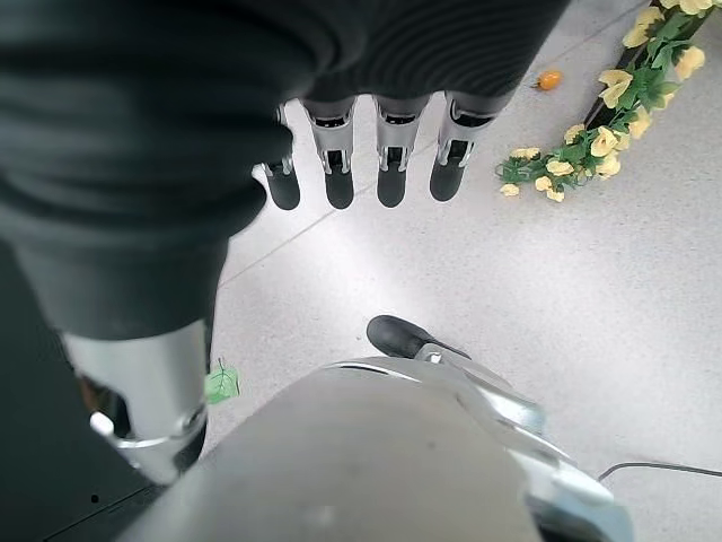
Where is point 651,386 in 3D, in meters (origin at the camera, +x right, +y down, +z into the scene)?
(0.453, 0.146, 0.525)

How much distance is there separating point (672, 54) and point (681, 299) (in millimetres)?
369

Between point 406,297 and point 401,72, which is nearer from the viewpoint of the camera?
point 401,72

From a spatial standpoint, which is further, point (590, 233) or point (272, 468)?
point (590, 233)

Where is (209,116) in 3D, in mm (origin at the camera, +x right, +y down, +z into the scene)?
(-19, -23, 49)

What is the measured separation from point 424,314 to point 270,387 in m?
0.32

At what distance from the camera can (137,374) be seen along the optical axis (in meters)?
0.07

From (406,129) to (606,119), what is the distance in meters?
0.47

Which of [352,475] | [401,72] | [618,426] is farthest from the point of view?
[618,426]

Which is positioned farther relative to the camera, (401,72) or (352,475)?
(352,475)

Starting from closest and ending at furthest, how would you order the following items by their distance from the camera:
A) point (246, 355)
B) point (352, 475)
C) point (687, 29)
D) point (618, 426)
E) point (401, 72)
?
1. point (401, 72)
2. point (352, 475)
3. point (687, 29)
4. point (618, 426)
5. point (246, 355)

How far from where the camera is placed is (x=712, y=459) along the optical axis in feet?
1.61

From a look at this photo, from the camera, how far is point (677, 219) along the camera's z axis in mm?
553

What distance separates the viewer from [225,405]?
0.68m

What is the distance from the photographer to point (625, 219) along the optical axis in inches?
22.51

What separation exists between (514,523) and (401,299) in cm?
52.2

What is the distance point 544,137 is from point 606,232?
0.19 m

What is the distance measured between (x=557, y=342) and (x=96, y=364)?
2.081 ft

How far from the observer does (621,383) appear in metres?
0.54

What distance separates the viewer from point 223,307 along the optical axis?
0.72 m

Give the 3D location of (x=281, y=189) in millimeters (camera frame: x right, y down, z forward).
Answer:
(-29, -45, 163)

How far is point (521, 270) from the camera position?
23.52 inches

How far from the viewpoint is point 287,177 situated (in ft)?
0.52
